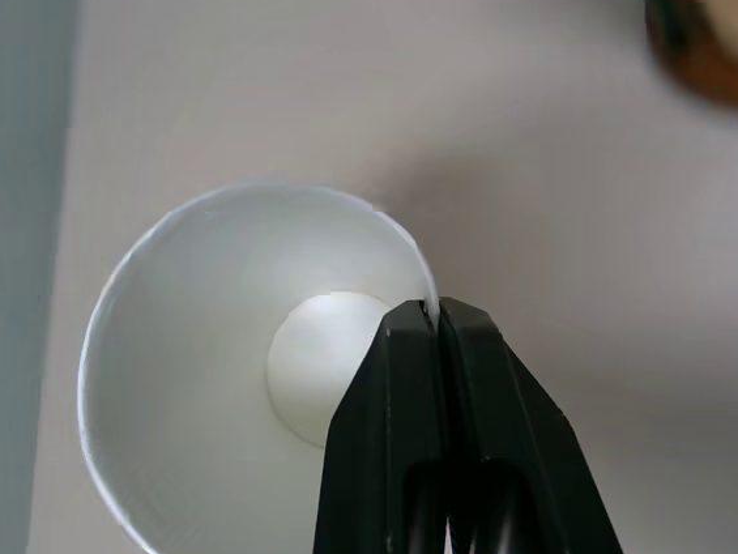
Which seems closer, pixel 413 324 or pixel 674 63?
pixel 413 324

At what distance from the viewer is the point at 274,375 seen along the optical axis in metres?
0.15

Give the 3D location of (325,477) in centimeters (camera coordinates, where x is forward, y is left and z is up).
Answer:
(6.1, 0.5, -2.4)

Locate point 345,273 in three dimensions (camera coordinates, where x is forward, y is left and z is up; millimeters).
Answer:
(140, 6, 1)

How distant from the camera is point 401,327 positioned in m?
0.08

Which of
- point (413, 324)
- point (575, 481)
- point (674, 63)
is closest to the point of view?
point (575, 481)

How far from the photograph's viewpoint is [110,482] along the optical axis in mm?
85

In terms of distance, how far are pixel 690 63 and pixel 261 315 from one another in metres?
0.18

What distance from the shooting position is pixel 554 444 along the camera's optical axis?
0.06 meters

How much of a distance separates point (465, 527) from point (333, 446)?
0.065ft

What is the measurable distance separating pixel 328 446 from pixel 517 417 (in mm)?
24

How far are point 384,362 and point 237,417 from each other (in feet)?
0.26

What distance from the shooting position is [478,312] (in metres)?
0.08

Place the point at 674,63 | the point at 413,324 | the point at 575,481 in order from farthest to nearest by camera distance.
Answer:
1. the point at 674,63
2. the point at 413,324
3. the point at 575,481

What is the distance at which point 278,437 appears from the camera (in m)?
0.14

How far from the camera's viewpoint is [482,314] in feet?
0.27

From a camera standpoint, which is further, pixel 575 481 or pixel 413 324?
pixel 413 324

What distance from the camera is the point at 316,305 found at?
0.15 m

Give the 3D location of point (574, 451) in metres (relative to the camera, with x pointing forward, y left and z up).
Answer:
(0.062, -0.025, -0.021)

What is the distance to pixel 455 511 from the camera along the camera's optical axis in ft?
0.22

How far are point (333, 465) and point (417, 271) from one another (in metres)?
0.04
